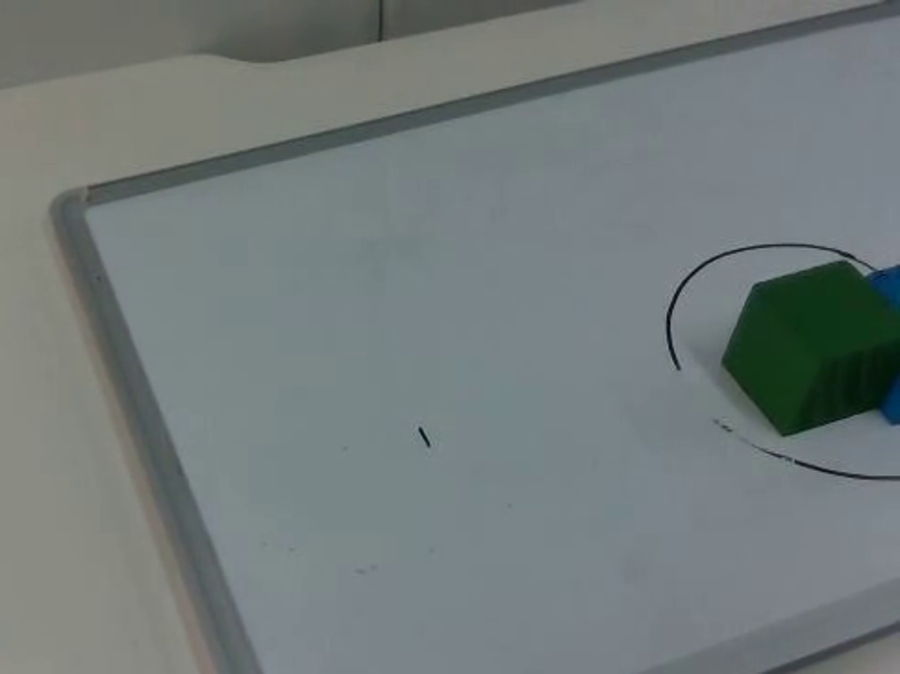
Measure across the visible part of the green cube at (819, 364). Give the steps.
Physical span ≈ 6.5 cm
Edges: (792, 277), (836, 418)
Span in pixels = √((836 - 792)² + (418 - 277)²) = 148 px
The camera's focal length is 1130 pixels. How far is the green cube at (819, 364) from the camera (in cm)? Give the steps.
Distance from the camera = focal length · physical span / span in pixels = 1130 · 6.5 / 148 = 49.6 cm
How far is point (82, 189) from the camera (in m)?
0.632
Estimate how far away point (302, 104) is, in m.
0.693
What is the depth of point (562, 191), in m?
0.623
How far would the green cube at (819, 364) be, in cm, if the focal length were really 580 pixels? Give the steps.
Distance from the camera = focal length · physical span / span in pixels = 580 · 6.5 / 148 = 25.5 cm
